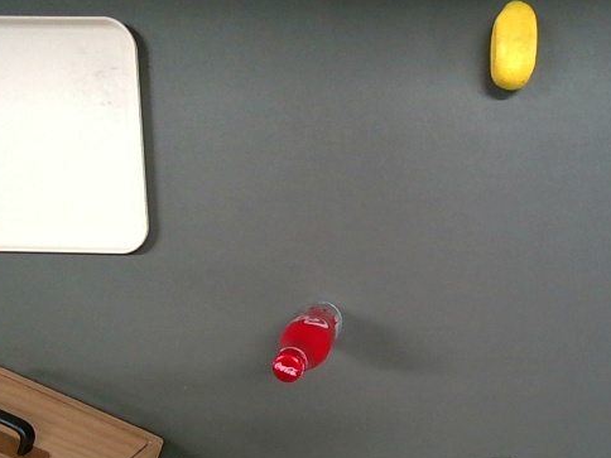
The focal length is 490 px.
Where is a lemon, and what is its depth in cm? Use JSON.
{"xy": [514, 44], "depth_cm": 50.5}
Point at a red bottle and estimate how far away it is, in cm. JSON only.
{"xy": [306, 343], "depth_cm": 47.1}
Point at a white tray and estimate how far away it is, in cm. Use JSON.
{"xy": [51, 131], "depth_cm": 58.7}
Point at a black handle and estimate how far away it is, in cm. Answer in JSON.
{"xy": [4, 416], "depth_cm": 53.0}
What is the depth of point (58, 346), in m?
0.635
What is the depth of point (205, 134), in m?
0.581
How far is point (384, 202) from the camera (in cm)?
58.8
